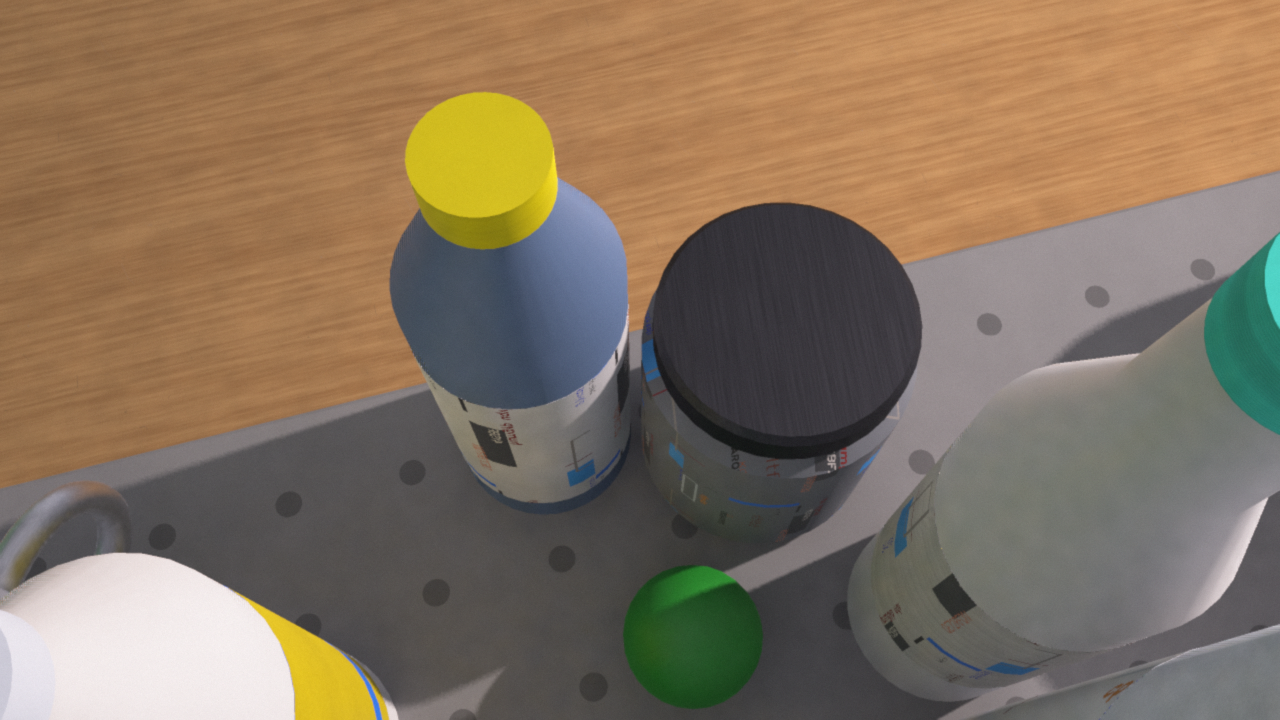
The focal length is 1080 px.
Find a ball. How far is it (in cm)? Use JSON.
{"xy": [692, 636], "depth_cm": 31.1}
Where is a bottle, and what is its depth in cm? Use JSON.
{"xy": [515, 305], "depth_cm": 24.2}
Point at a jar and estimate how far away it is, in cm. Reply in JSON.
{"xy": [774, 368], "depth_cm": 28.0}
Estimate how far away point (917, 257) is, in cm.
128.4
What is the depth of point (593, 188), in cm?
132.1
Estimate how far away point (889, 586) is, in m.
0.298
